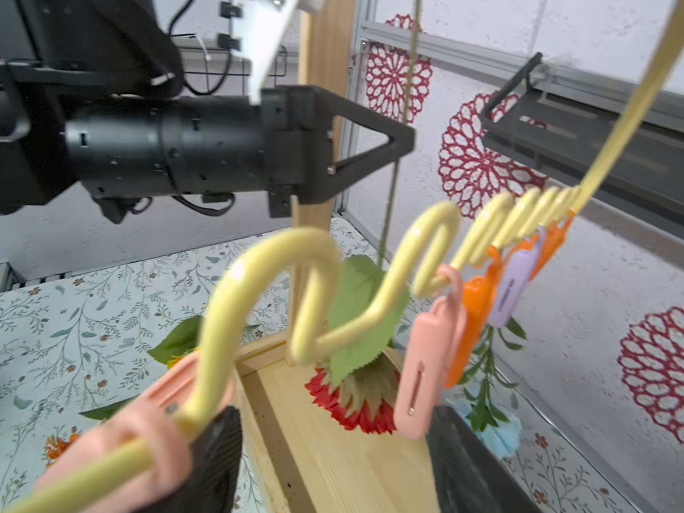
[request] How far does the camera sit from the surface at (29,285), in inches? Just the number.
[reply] 23.9
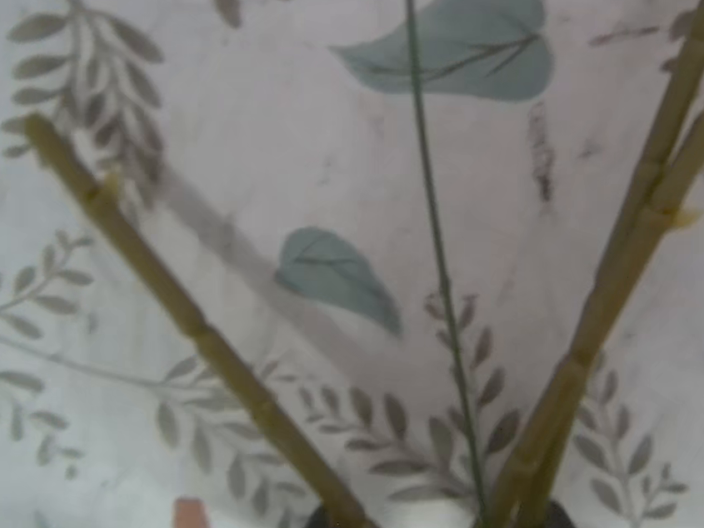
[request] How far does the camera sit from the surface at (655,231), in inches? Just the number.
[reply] 3.2
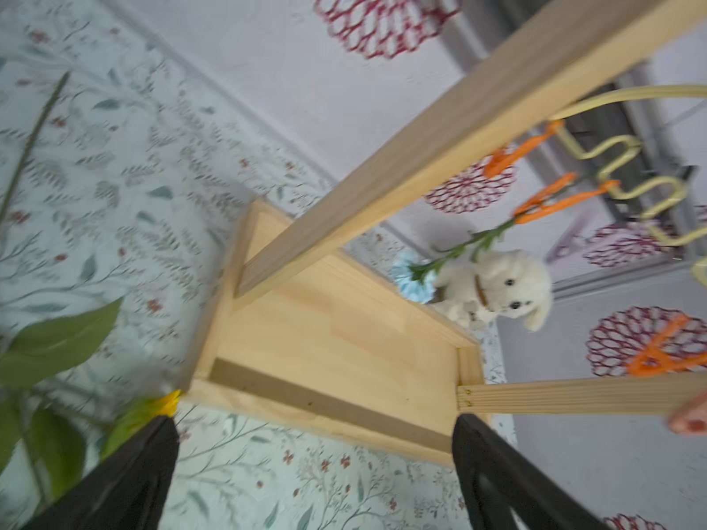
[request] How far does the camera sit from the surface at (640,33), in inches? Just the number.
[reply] 4.3
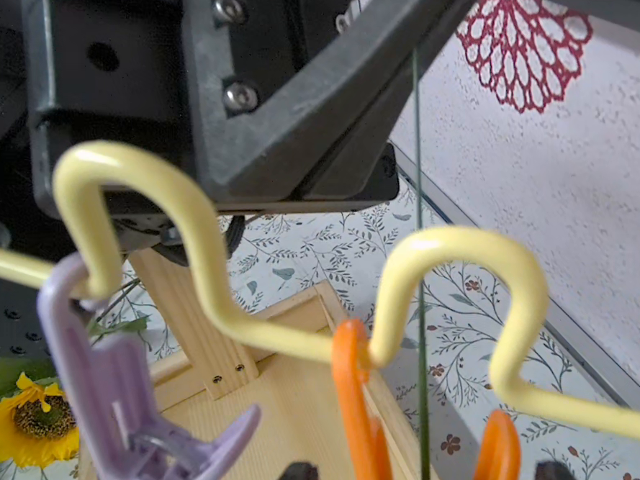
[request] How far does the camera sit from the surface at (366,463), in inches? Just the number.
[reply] 3.5
